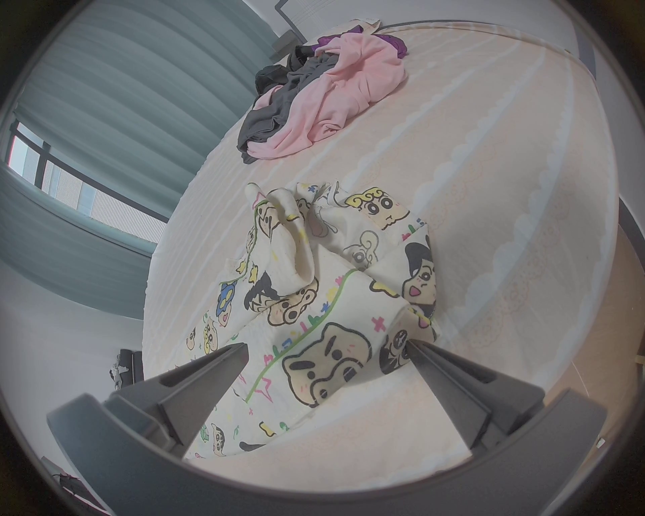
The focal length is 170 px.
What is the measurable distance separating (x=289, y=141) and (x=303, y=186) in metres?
0.132

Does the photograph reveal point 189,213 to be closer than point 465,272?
No

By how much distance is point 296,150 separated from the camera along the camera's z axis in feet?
0.818

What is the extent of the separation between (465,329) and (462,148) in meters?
0.152

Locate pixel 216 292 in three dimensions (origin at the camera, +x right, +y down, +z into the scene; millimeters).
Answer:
(-164, 53, 244)

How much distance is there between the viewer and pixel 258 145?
0.989ft

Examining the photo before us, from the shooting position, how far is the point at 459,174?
0.365 ft

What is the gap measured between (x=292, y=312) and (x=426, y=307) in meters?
0.085

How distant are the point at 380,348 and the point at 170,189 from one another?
1762mm

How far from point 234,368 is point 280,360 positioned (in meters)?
0.031

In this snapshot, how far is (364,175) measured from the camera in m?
0.164

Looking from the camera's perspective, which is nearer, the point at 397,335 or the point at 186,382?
the point at 186,382

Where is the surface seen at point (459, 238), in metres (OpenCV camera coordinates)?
(0.096, -0.014, 0.101)

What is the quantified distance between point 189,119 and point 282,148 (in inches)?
53.75

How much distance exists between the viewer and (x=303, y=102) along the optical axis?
0.660 feet

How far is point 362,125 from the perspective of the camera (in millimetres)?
194

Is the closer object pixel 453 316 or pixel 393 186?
pixel 453 316

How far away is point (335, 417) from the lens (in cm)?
10.3

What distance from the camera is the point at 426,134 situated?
0.139 metres

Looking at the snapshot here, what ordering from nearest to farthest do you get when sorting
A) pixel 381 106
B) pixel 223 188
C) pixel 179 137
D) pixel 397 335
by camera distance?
pixel 397 335 < pixel 381 106 < pixel 223 188 < pixel 179 137

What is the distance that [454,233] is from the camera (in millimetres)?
104

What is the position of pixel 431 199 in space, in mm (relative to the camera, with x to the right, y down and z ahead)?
(87, -46, 120)

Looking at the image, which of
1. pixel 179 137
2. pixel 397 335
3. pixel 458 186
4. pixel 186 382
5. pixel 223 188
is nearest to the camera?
pixel 186 382
